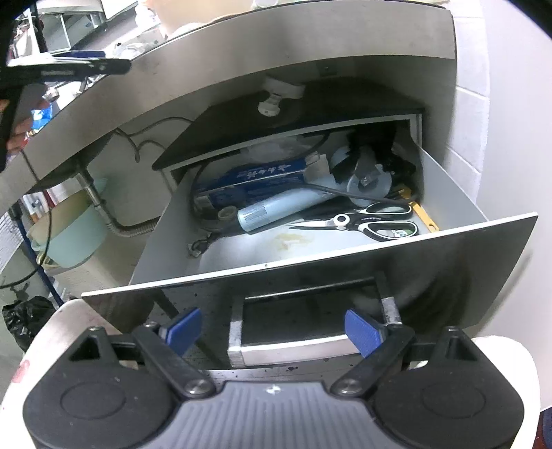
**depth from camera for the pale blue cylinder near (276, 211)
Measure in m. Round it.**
Roughly 0.41 m from the viewpoint.

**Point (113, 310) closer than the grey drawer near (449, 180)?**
yes

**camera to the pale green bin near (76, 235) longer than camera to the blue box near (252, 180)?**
yes

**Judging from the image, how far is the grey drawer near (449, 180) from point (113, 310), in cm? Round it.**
They're about 42 cm apart.

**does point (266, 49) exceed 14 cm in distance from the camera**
yes

